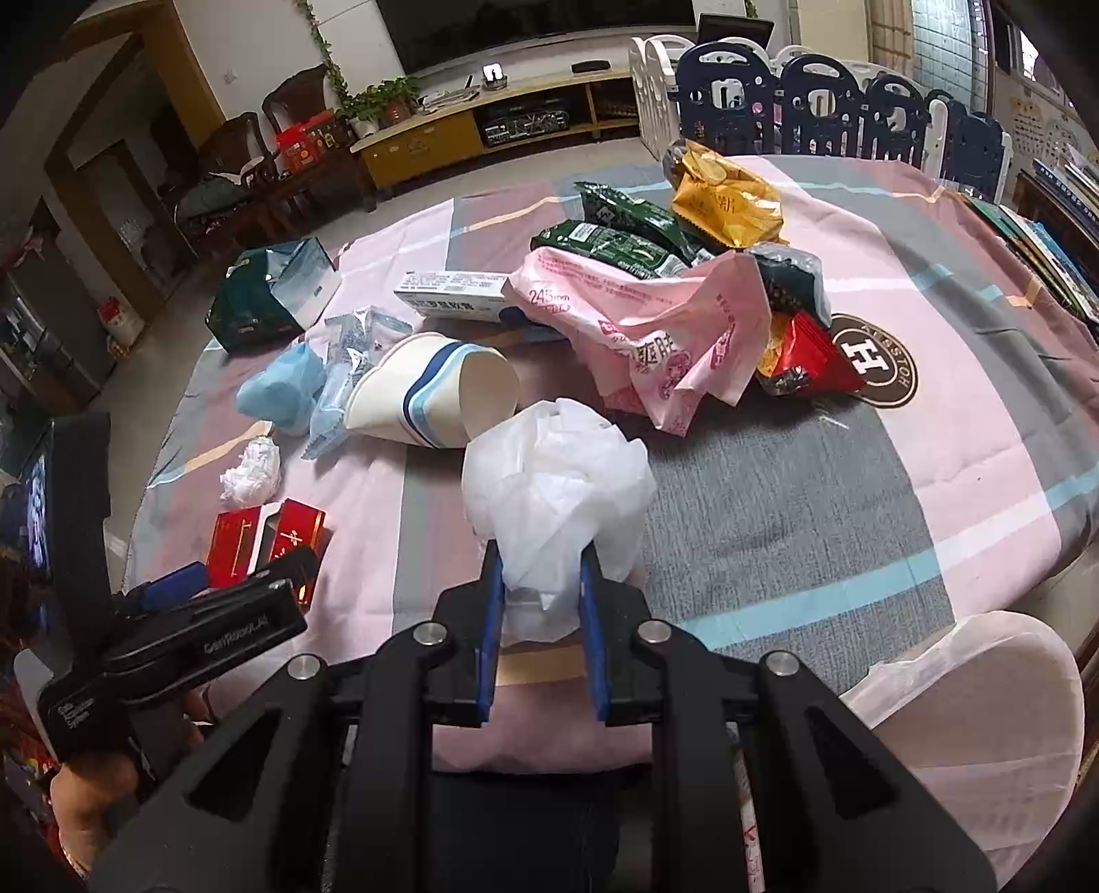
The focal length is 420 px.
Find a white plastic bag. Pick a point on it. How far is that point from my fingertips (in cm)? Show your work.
Where the fingertips would meet: at (547, 562), depth: about 12.9 cm
White plastic bag: at (555, 479), depth: about 12.4 cm
Ahead = object depth - fingertip depth = 12.4 - 12.9 = -0.5 cm
Right of the fingertips: about 0.2 cm
Down from the fingertips: about -2.7 cm
Straight-line distance = sqrt(ahead^2 + right^2 + down^2) = sqrt((-0.5)^2 + 0.2^2 + (-2.7)^2) = 2.8 cm
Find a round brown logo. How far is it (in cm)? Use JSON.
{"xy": [879, 358], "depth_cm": 20.5}
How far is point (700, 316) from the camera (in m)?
0.174
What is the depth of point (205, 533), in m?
0.254
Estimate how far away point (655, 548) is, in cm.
18.2
